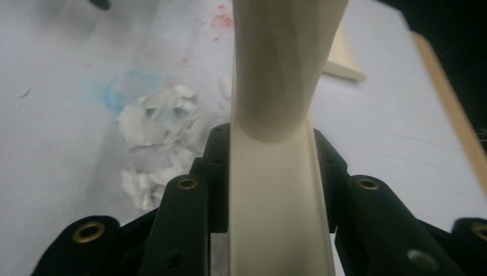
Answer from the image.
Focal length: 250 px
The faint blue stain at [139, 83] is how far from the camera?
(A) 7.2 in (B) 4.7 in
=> A
